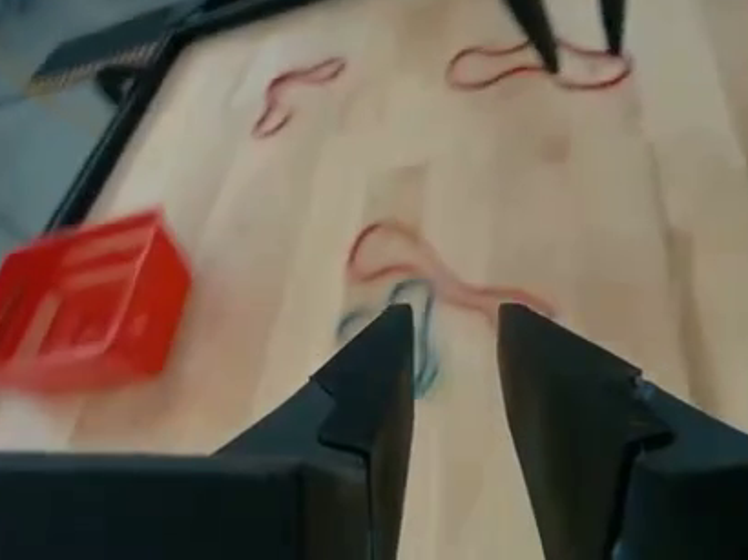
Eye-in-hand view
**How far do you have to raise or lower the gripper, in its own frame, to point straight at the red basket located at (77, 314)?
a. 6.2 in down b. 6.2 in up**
a. 6.2 in down

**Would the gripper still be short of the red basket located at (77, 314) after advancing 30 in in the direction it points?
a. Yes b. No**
b. No

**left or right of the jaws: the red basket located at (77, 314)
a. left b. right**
a. left

